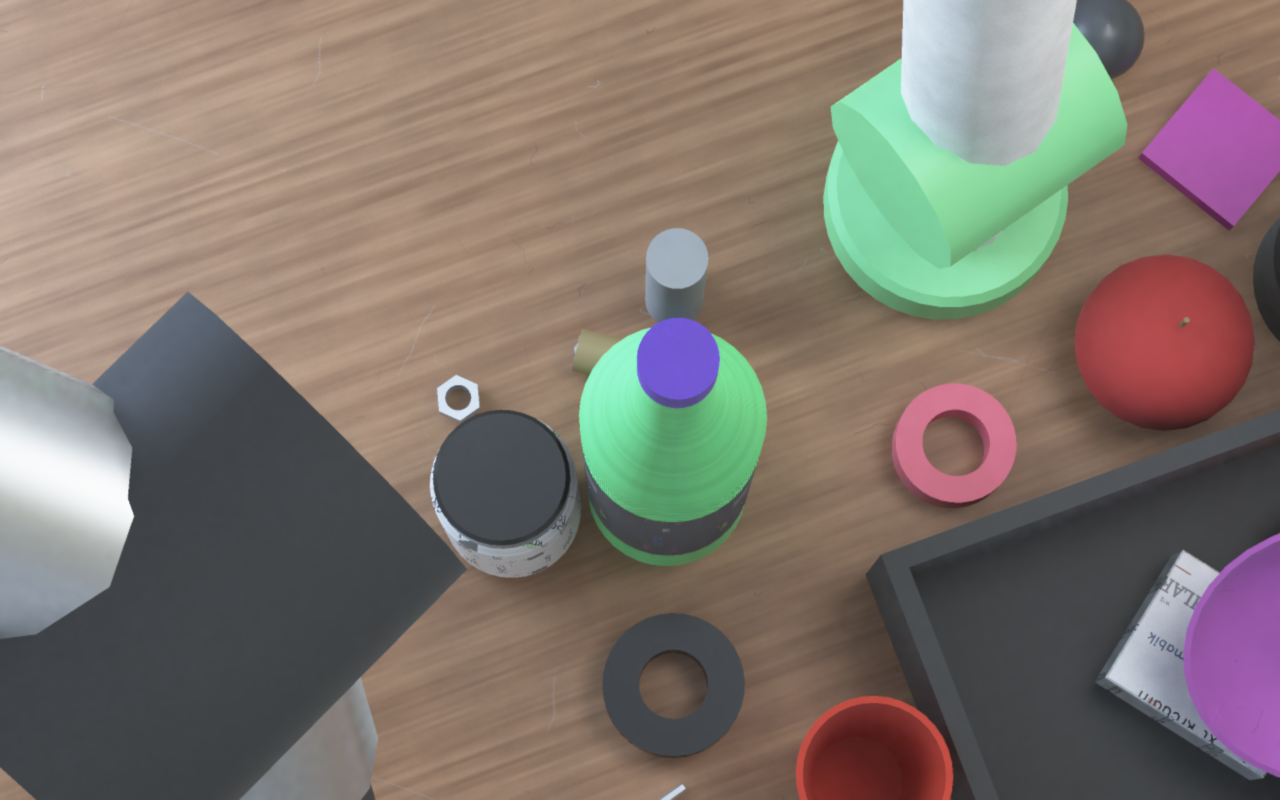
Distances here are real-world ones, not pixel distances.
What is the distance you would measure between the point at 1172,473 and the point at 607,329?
0.907 ft

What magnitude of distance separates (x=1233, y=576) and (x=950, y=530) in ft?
0.410

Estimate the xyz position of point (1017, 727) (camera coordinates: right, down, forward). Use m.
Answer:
(0.177, 0.154, 1.158)

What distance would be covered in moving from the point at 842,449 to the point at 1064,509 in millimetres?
126

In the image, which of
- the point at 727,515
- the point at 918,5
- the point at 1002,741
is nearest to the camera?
the point at 918,5

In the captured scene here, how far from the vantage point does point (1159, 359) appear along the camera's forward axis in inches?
44.10

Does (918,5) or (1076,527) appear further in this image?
(1076,527)

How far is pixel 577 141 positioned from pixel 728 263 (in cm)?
9.6

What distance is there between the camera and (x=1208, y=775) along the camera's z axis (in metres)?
1.154

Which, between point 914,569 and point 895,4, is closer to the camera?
point 914,569

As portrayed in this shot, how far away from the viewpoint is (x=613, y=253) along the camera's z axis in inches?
47.40

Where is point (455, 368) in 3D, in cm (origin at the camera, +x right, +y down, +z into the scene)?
(-8.9, -1.5, 119.3)

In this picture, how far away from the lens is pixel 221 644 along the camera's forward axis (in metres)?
0.561

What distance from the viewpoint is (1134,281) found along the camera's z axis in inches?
44.66

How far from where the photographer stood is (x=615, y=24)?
1.226 metres

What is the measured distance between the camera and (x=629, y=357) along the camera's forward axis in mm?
975

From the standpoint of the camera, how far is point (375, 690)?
3.818 ft

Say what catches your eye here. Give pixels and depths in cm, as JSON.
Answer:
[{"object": "tile", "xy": [1218, 149], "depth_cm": 120.5}, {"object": "jar", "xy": [506, 493], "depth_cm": 107.6}]
